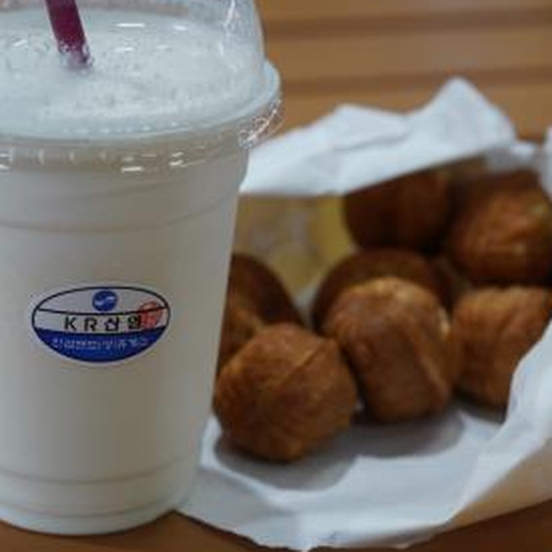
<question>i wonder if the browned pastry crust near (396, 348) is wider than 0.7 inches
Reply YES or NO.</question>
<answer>YES</answer>
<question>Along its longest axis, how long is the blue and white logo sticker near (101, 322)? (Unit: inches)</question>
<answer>1.3</answer>
